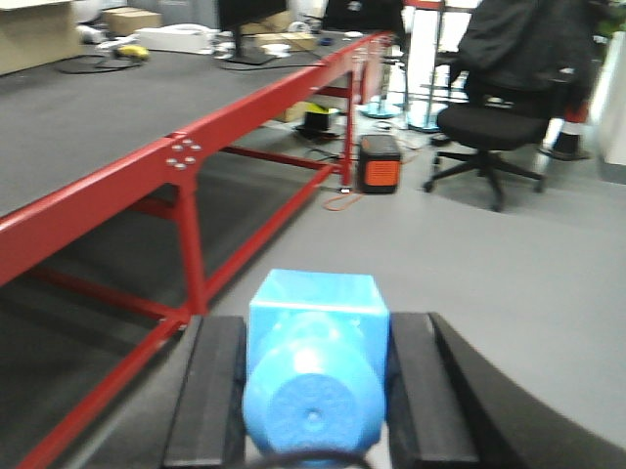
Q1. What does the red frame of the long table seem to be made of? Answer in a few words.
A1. Painted metal

Q2. Let me check the distance from the spot at pixel (x=117, y=440) to the blue block located at (x=315, y=377). Tell me briefly.
A2. 3 cm or so.

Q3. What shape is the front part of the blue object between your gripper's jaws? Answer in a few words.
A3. Round, with a circular face

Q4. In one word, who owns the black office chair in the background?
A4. Unknown; the photo can't show who owns it.

Q5. Need to know if the blue block located at (x=315, y=377) is further from the camera than the spot at pixel (x=566, y=44). (Y/N)
A5. N

Q6. Between the spot at pixel (x=494, y=222) and the spot at pixel (x=340, y=250), what's the distance? Tell me briefly.
A6. Around 79 cm, point to point.

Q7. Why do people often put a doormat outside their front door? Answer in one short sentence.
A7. It lets people wipe dirt off their shoes before going inside.

